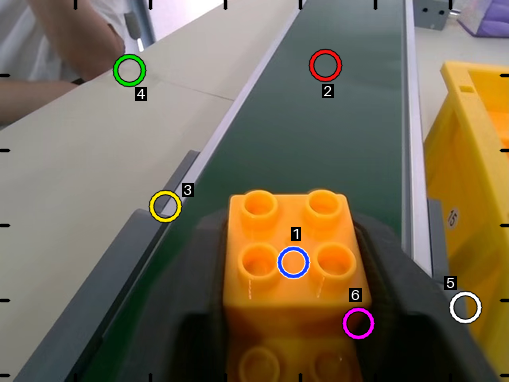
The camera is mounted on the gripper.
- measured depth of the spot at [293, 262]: 75 millimeters.
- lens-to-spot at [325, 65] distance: 192 millimeters.
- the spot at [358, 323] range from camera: 72 millimeters.
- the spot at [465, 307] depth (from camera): 79 millimeters.
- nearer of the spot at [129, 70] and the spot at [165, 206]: The spot at [165, 206].
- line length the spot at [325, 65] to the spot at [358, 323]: 163 millimeters.
